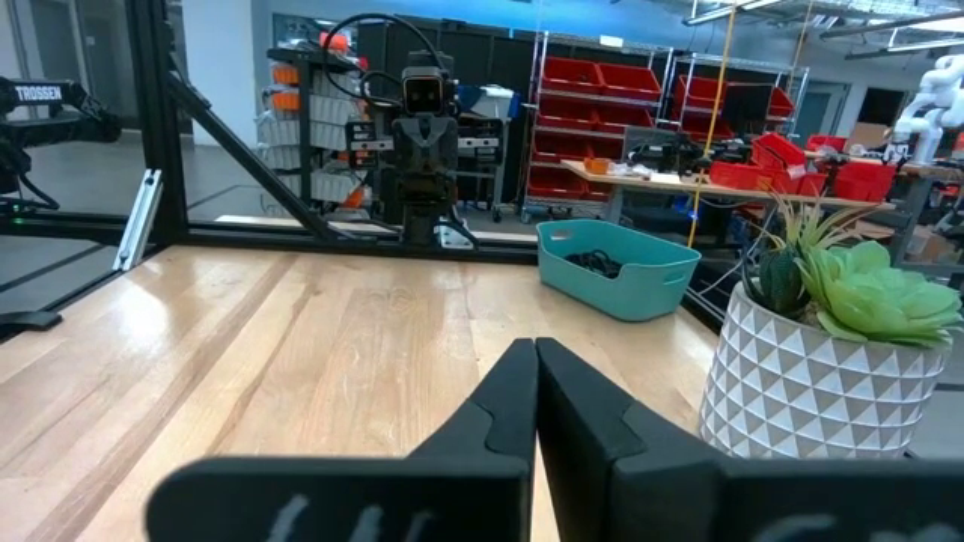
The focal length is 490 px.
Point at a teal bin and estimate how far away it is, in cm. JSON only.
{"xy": [637, 295], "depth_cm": 56.7}
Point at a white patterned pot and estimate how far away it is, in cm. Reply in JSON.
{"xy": [811, 393], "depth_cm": 29.7}
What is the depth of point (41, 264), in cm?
57.6
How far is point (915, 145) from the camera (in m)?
2.676
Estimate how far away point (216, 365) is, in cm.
40.9
